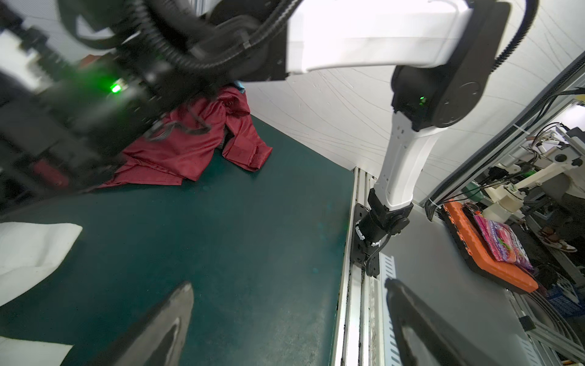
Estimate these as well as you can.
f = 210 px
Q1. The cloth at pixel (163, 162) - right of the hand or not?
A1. no

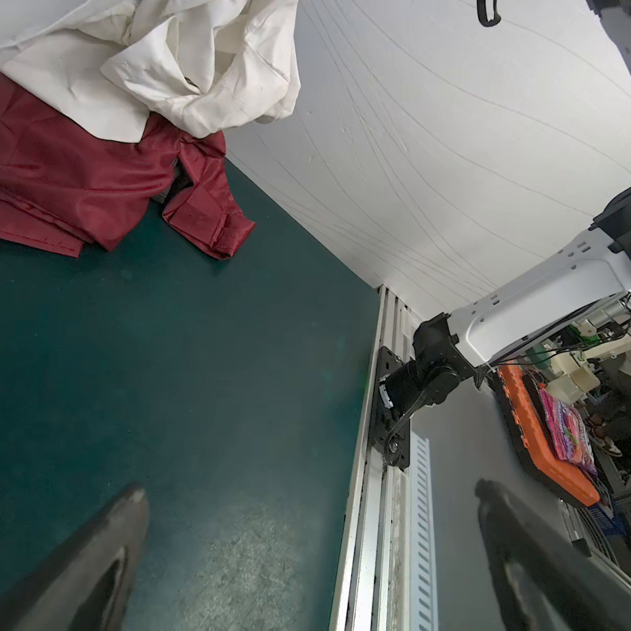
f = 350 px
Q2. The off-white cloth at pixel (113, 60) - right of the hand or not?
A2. no

